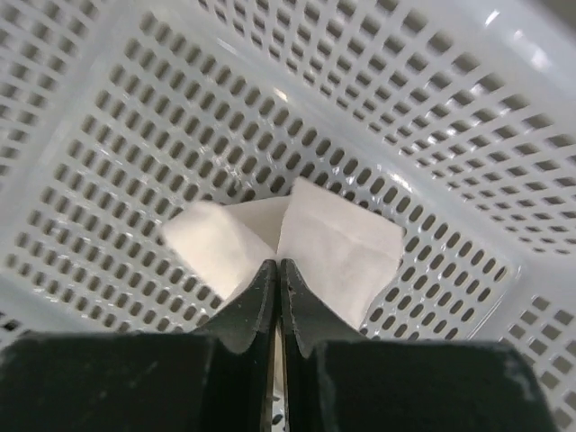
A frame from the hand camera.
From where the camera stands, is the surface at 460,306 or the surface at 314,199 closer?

surface at 314,199

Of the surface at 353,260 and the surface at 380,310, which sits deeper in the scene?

surface at 380,310

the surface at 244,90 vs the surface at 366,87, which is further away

surface at 244,90

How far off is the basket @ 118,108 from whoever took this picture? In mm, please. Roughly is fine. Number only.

192

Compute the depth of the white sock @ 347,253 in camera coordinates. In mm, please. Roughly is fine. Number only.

178

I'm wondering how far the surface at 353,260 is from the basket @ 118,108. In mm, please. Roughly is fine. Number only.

151

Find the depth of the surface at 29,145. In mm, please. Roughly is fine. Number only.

184

